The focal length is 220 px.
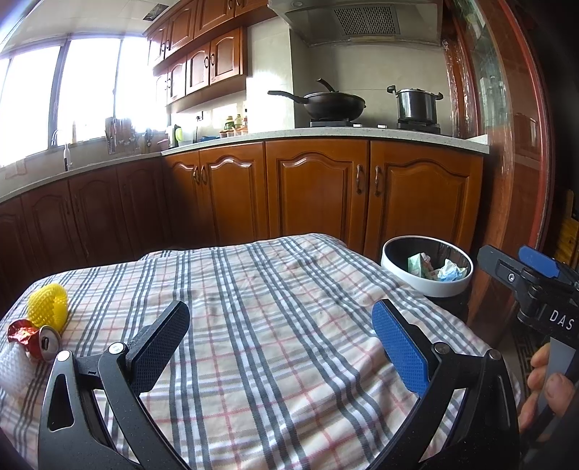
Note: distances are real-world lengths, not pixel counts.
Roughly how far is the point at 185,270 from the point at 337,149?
0.671 meters

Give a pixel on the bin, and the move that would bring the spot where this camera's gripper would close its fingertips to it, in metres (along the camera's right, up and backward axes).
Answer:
[427, 283], offset (0.232, -0.037, -0.160)

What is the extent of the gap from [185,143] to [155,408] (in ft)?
5.229

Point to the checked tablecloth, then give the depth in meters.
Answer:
[275,325], 0.268 meters

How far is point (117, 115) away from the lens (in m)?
1.428

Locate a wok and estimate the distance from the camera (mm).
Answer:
(333, 101), 851 mm

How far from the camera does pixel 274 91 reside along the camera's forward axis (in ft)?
2.844

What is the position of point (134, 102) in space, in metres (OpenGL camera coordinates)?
(-1.398, 1.307, -1.527)

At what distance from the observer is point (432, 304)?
0.254 m

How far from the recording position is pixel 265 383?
18.7 centimetres

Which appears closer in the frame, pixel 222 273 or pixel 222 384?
pixel 222 384

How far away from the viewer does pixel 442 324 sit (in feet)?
0.711

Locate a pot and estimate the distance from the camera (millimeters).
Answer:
(415, 102), 699 millimeters

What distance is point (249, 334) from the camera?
0.253m

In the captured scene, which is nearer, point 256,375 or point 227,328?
point 256,375

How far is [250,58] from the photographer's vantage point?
1.074 meters

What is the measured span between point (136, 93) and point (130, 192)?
1236 millimetres

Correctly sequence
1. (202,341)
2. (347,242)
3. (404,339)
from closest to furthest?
(404,339)
(202,341)
(347,242)

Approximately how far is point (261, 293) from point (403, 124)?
90.2cm

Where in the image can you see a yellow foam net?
[49, 307]

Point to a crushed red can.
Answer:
(40,341)

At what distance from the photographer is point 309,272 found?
0.389 metres

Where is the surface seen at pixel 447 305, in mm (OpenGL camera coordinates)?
(274, -110, -277)
